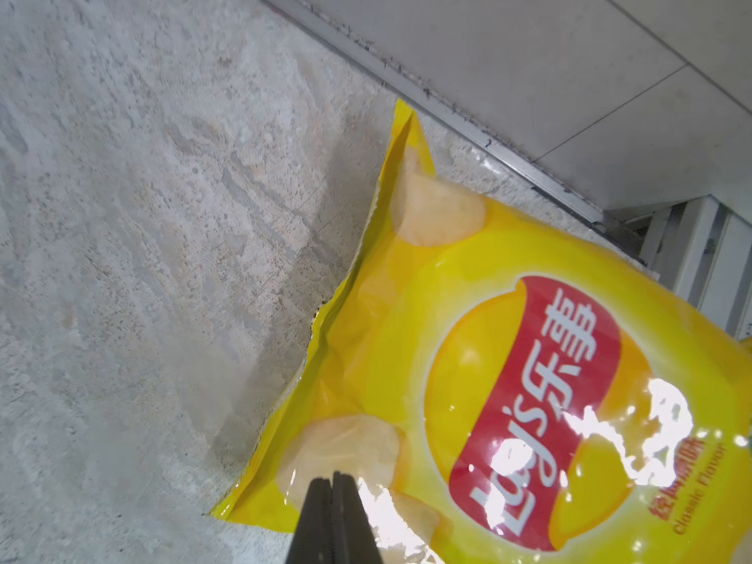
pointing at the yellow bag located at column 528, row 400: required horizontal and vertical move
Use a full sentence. Relative to where the gripper currently aims, the yellow bag located at column 528, row 400 lies 6.1 centimeters right and 1.2 centimeters up.
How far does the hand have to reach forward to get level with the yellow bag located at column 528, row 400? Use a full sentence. The approach-axis offset between the TCP and the yellow bag located at column 528, row 400 is 2.0 centimeters.
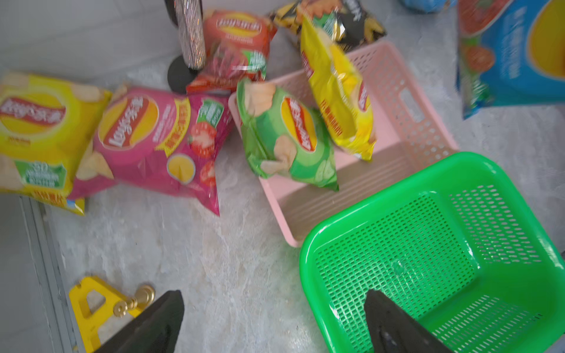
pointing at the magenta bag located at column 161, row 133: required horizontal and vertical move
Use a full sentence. Relative to where the gripper currently aims, the magenta bag lies 15.9 centimeters left and 2.1 centimeters up.
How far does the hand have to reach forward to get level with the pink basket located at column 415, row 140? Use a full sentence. The approach-axis offset between the TCP and the pink basket located at column 415, row 140 is 32.4 centimeters.
